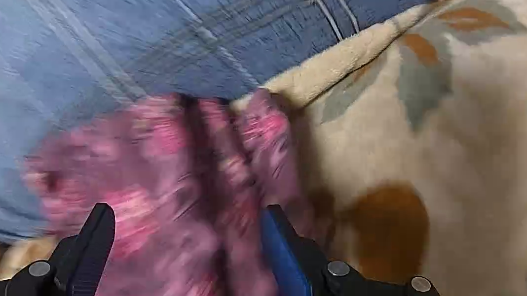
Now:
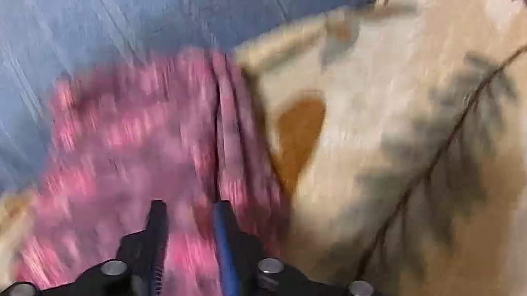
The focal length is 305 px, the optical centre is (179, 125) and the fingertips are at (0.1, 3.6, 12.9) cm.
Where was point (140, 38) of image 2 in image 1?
[137, 78]
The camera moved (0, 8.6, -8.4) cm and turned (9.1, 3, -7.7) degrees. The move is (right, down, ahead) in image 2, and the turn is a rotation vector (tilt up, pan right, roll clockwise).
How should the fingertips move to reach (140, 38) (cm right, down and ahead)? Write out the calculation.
Match in image 1: (137, 78)
Lens distortion: small
Corrected for the turn = (137, 78) rotated by (-9.1, -3, 7.7) degrees = (125, 120)
Shift in y = 120 − 38 = 82 px
Pixels from centre = 120 − 125 = -5 px
Depth = (focal length × move down − pixels from centre × move ahead) / shift = (305 × 8.6 − (-5) × (-8.4)) / 82 = (2623 − 42) / 82 = 2581 / 82 = 31.5 cm
Right of the camera ≈ -4.2 cm
Down from the camera ≈ -9.4 cm
From the fingertips = (right, down, depth) − fingertips = (-4.2, -9.4, 31.5) − (0.1, 3.6, 12.9) = (-4.3, -13.0, 18.6) cm
Would the fingertips close on that exact spot? no
